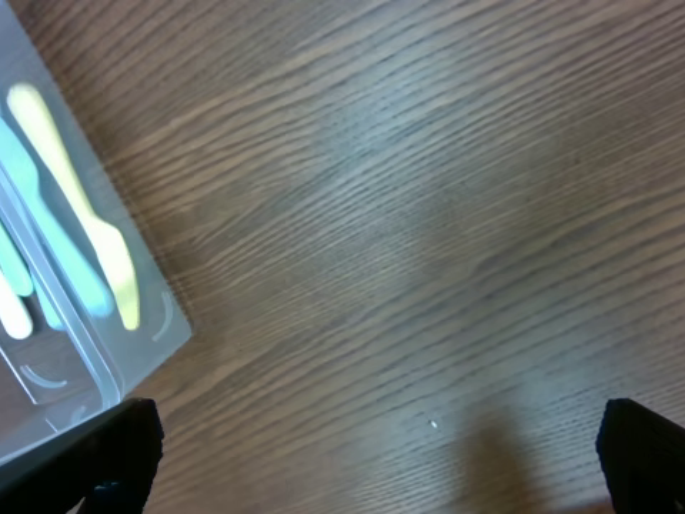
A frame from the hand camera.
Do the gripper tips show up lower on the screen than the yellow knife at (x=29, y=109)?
Yes

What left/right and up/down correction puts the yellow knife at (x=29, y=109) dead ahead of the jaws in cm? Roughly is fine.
23cm left; 3cm up

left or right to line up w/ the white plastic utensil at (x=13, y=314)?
Left

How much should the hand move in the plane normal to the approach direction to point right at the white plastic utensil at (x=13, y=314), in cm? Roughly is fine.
27cm left; 11cm down

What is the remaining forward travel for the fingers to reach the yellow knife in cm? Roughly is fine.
24cm

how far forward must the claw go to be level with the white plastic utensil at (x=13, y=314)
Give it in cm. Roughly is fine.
22cm

